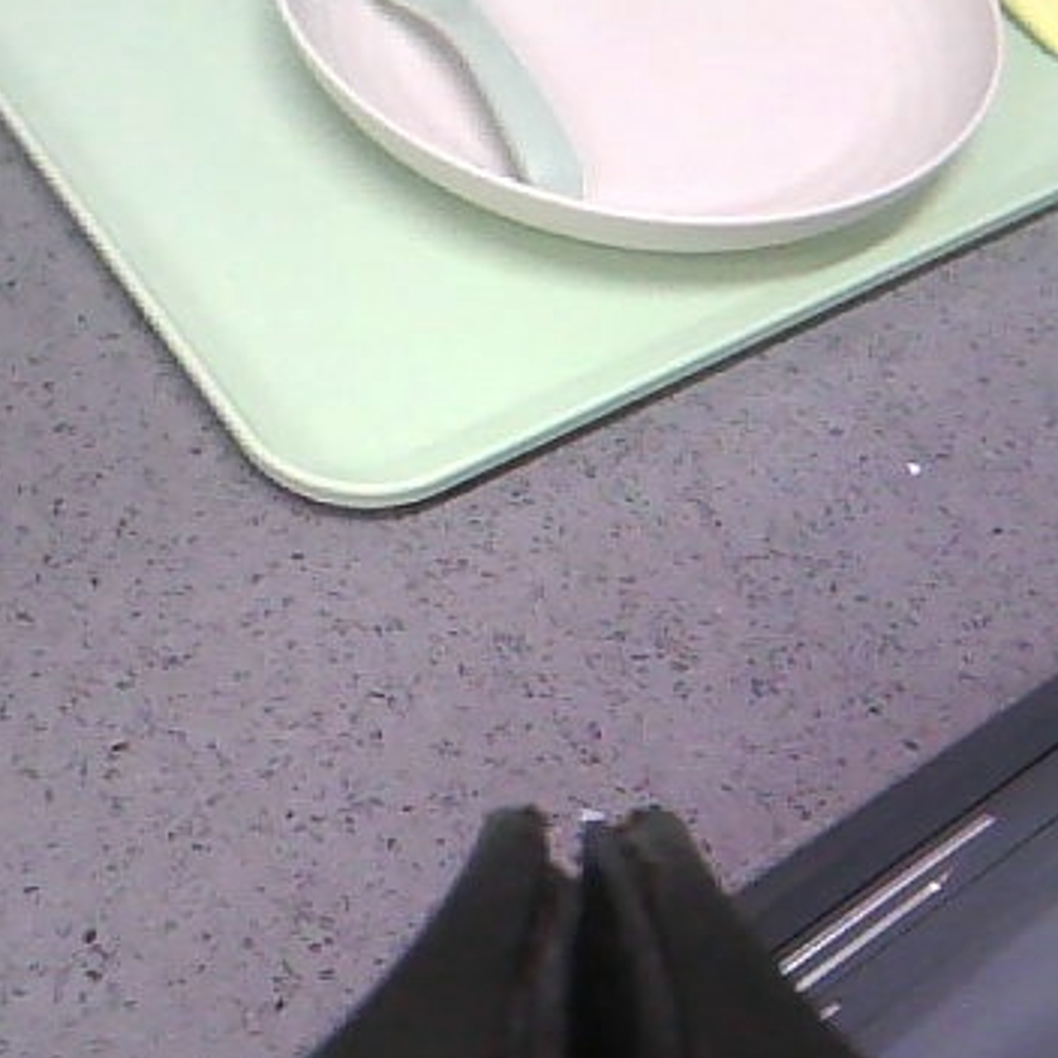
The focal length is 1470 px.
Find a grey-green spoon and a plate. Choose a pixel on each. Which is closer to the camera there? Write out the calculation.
Grey-green spoon: pixel (530, 127), depth ≈ 41.5 cm
Plate: pixel (758, 82), depth ≈ 46.4 cm
Depths: 41.5 < 46.4
Answer: grey-green spoon
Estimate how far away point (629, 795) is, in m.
0.323
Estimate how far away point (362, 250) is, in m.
0.401
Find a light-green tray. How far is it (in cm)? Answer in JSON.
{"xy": [383, 338], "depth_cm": 38.4}
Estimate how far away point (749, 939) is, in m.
0.097
